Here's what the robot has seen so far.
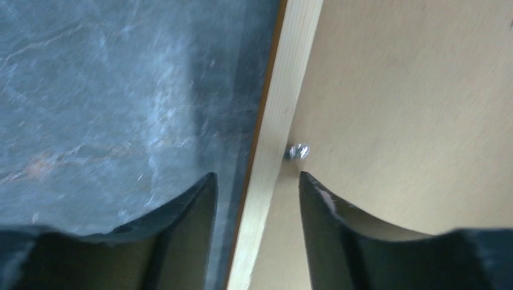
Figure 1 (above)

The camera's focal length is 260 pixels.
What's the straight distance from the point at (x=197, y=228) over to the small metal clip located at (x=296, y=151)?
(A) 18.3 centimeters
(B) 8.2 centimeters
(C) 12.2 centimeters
B
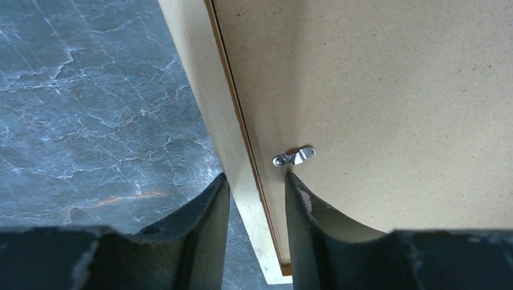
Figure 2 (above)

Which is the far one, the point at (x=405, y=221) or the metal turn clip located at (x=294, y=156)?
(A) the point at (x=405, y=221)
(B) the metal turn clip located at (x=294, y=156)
A
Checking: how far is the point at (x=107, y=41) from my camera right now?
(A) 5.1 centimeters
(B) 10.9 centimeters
B
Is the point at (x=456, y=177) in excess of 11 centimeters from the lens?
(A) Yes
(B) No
A
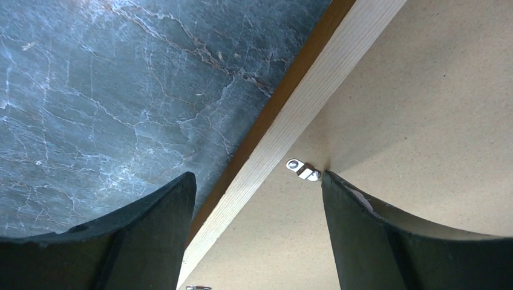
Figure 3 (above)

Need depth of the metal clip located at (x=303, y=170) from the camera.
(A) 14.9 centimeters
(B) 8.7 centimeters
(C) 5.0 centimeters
A
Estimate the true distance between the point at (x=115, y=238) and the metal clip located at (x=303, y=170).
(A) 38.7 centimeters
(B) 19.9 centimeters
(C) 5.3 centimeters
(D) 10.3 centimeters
D
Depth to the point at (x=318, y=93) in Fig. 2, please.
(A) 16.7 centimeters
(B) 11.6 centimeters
B
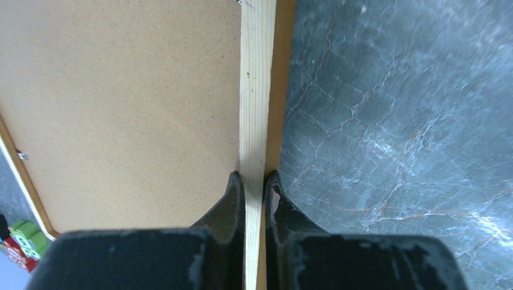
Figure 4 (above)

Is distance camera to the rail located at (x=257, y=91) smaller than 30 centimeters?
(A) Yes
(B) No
A
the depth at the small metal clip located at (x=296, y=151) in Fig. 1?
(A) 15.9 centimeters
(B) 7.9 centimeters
A
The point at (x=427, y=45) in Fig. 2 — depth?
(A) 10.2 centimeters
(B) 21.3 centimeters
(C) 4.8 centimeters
A
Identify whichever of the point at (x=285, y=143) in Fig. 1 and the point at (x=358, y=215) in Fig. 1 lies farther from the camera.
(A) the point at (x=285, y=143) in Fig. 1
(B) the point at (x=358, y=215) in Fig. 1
A
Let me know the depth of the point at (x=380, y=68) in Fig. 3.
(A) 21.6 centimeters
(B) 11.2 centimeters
B
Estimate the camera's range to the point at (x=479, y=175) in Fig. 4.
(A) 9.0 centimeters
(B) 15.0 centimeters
B
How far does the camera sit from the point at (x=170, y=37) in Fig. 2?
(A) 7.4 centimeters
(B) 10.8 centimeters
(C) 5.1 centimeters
B
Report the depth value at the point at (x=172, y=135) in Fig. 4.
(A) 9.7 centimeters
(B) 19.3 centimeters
B
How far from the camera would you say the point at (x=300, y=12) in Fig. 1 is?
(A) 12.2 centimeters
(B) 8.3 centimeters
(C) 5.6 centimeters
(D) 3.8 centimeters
A
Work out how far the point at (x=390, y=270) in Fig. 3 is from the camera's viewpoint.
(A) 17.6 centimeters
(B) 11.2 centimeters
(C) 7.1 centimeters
C
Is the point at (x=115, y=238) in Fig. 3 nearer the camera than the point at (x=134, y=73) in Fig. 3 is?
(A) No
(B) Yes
B
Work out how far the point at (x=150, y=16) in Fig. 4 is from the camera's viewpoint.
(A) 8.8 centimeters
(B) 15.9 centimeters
B
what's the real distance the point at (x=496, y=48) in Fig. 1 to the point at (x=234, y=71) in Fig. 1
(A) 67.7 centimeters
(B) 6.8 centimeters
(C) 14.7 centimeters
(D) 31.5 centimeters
C
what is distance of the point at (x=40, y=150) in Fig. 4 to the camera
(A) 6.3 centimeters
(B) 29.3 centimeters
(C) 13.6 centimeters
B
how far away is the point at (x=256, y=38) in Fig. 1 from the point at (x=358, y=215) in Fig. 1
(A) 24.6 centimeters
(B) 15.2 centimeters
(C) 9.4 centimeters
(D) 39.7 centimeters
C
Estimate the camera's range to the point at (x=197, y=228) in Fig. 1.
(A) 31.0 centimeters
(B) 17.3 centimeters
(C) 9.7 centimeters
C
